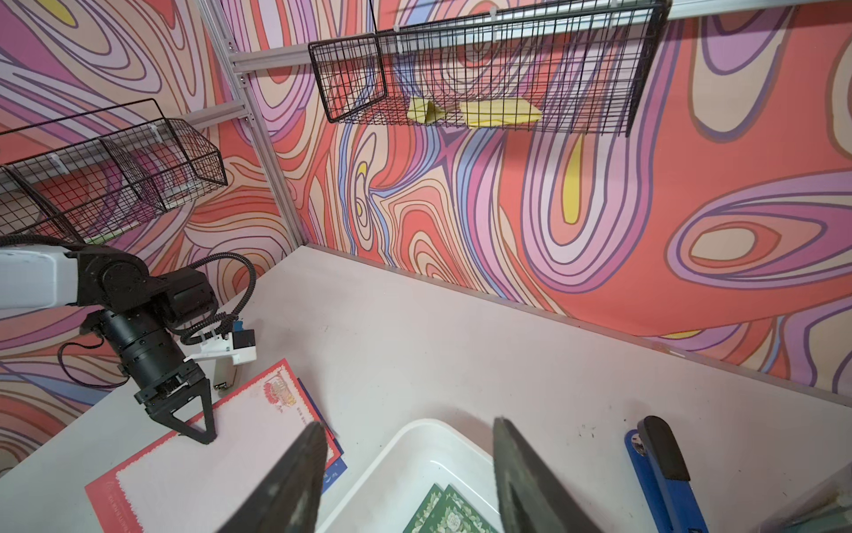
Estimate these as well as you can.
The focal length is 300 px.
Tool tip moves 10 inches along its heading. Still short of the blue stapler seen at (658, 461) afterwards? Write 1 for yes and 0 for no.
0
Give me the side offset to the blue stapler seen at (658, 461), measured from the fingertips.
Roughly 290 millimetres right for the blue stapler seen at (658, 461).
